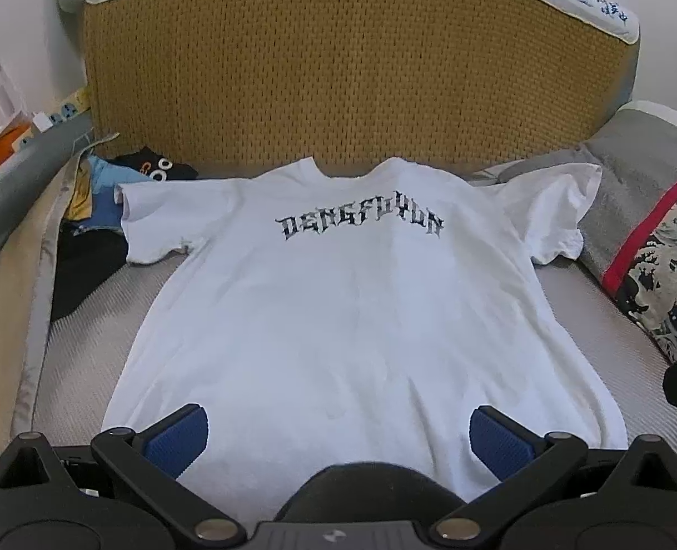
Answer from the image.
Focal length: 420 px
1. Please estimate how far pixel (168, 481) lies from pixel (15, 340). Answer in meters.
0.476 m.
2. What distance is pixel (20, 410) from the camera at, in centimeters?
32.9 cm.
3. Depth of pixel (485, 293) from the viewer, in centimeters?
47.6 cm.
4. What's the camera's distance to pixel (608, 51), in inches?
25.3 in.
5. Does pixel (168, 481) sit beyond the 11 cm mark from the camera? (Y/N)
N.
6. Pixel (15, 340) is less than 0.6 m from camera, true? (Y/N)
Y.
